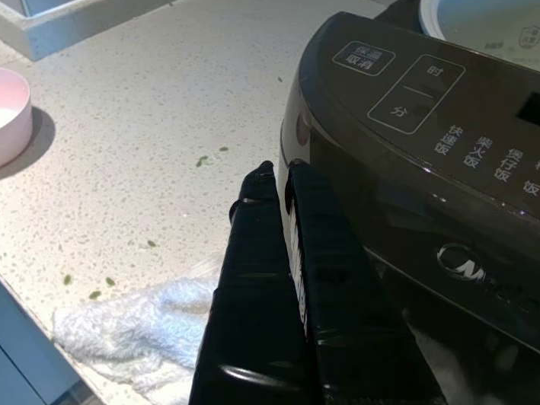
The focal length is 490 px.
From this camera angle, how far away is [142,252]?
37.5 centimetres

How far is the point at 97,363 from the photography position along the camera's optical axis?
30.6cm

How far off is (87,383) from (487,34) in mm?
377

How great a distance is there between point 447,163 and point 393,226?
0.03 m

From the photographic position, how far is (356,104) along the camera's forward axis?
184 millimetres

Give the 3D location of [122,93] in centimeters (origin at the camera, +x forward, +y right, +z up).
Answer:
(51.8, -15.8, 11.6)

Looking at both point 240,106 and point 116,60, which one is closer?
point 240,106

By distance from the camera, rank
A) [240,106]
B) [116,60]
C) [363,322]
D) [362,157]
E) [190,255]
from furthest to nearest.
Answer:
[116,60]
[240,106]
[190,255]
[362,157]
[363,322]

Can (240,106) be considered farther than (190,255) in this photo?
Yes

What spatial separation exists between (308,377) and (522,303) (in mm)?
108

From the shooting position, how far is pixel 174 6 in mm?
659

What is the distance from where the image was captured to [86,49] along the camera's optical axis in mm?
576

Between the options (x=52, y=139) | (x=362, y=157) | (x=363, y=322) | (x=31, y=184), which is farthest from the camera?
(x=52, y=139)

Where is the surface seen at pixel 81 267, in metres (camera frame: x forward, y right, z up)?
(0.362, -0.142, -0.049)

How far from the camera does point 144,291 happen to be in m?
0.32

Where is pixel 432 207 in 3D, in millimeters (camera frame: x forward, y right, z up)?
(160, 52, -2)

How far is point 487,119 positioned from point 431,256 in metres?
0.05

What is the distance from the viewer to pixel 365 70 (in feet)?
0.65

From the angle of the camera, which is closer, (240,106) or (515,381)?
(515,381)

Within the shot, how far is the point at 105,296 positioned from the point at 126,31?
1.280ft

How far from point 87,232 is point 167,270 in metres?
0.08

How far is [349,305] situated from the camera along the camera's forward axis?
0.09 metres

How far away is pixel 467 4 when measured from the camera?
0.35 meters
